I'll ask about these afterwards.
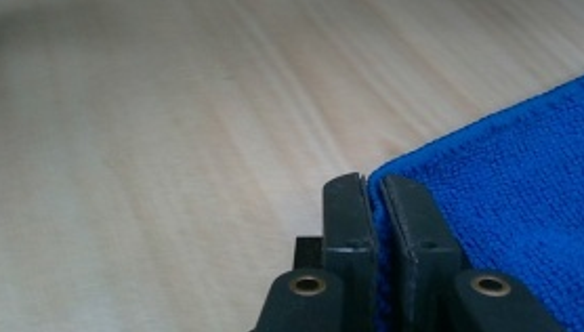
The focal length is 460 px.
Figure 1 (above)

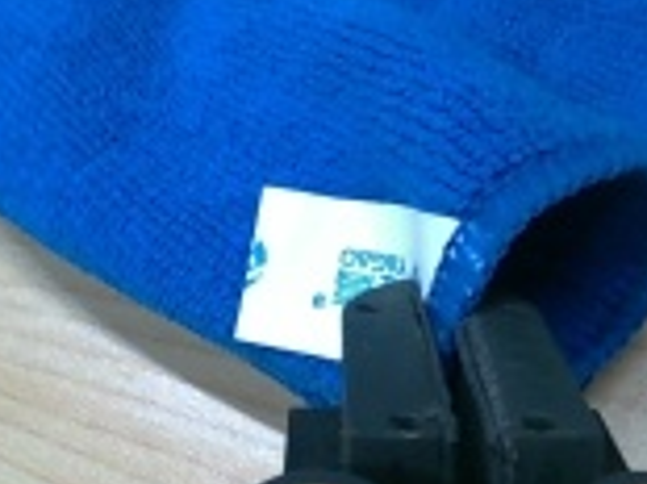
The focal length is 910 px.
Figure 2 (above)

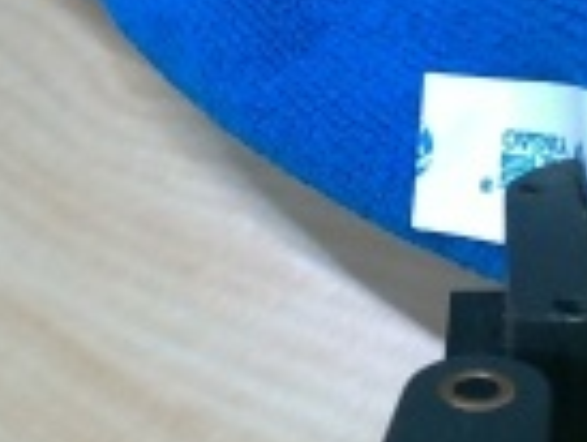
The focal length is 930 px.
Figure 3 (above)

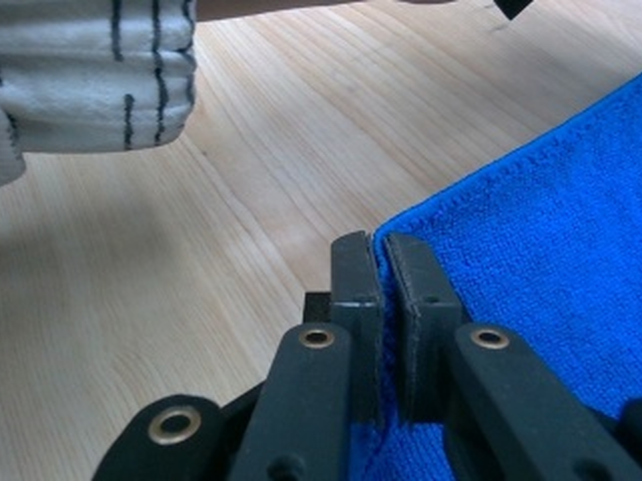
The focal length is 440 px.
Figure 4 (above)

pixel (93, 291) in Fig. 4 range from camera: 16.3 centimeters
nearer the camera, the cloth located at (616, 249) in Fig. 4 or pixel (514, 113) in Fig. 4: The cloth located at (616, 249) in Fig. 4
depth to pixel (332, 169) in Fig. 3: 15.3 centimeters
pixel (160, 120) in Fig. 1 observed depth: 15.6 centimeters
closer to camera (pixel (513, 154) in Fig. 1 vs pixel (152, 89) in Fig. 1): Pixel (513, 154) in Fig. 1
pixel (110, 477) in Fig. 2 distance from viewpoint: 14.0 centimeters
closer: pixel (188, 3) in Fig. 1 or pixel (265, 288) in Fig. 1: Pixel (265, 288) in Fig. 1
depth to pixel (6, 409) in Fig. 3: 18.4 centimeters
